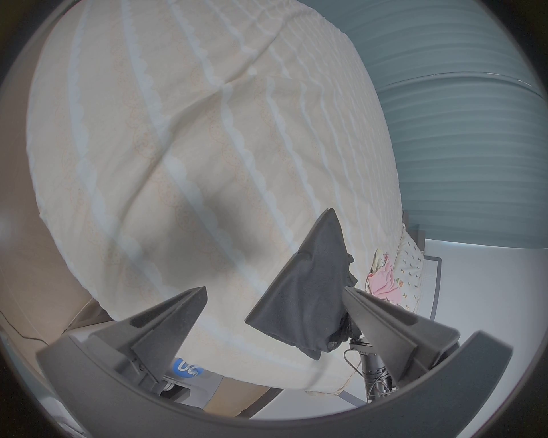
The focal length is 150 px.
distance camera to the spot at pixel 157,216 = 10.9 cm
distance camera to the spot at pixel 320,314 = 25.8 cm
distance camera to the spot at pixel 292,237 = 21.6 cm
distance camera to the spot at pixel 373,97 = 61.1 cm
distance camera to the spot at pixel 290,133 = 20.1 cm
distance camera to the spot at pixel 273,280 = 19.7 cm
